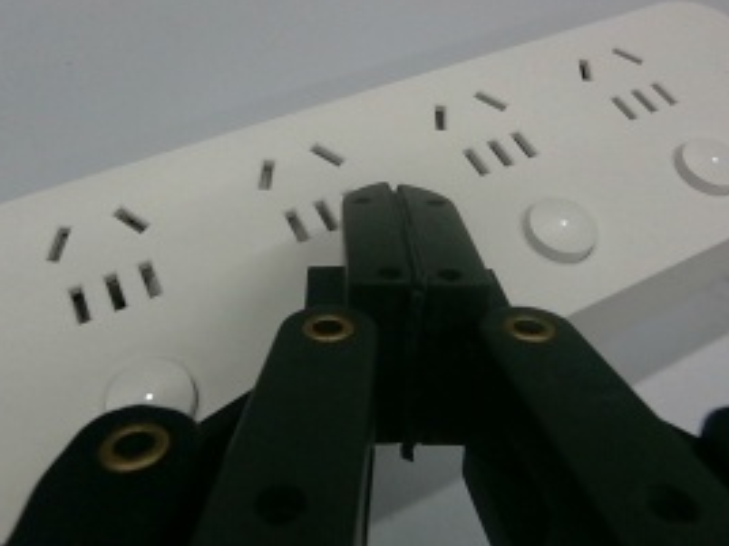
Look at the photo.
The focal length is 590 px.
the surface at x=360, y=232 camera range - 9.4cm
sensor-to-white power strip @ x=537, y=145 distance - 13.2cm
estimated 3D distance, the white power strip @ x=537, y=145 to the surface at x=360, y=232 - 5.9cm
